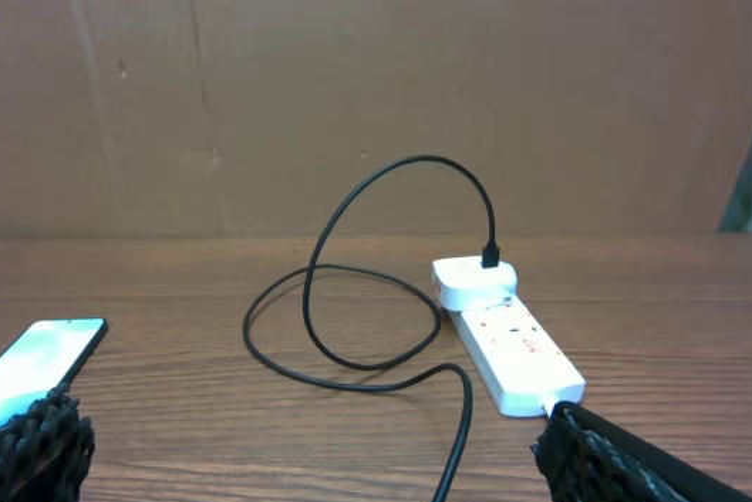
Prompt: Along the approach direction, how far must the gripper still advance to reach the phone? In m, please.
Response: 0.249 meters.

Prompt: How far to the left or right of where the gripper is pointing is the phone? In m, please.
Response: 0.247 meters to the left.

